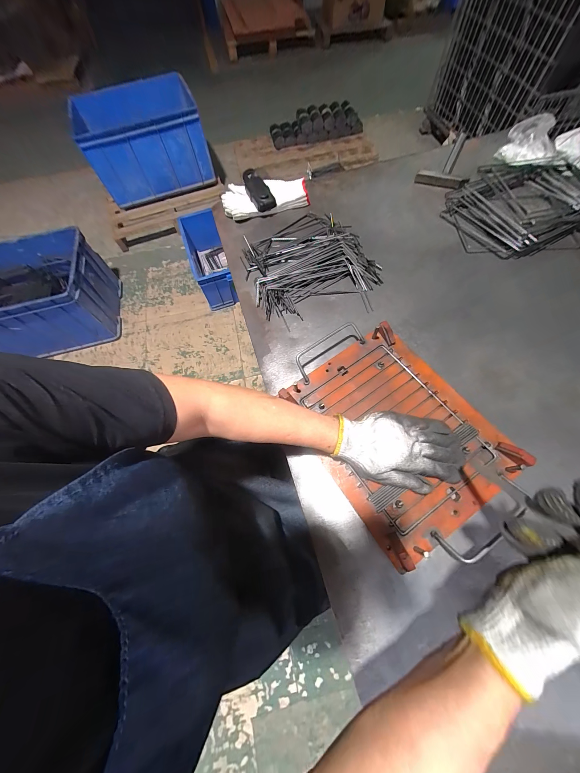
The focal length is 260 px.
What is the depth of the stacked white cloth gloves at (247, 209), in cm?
64.8
